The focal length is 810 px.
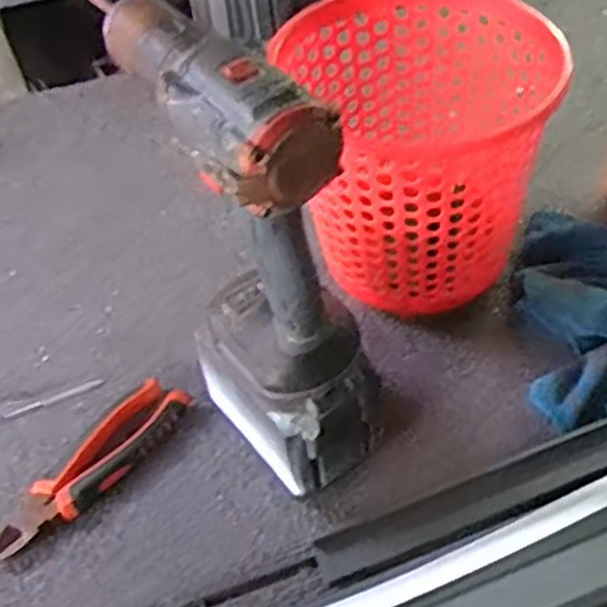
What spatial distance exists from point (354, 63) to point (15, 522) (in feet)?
1.327

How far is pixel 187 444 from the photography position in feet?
1.862

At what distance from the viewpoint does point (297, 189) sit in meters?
0.359

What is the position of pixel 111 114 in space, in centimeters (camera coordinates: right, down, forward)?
(-19.5, -19.5, 84.6)

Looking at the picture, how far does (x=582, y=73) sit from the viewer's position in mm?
807

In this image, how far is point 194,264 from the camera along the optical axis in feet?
2.238

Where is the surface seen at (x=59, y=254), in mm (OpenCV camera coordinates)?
(-211, -43, 727)

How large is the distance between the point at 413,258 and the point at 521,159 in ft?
0.332

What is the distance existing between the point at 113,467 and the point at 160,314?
0.468ft

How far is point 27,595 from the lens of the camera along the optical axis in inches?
20.31

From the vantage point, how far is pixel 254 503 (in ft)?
1.757

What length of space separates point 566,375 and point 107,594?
1.090ft

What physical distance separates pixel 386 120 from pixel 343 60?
0.067m

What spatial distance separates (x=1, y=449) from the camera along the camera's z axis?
23.03 inches

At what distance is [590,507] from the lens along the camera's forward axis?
0.460 metres

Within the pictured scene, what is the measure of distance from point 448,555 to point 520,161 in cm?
24.9

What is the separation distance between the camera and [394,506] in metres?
0.517

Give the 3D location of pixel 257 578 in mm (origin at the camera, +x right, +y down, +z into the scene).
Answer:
(-27, 169, 508)
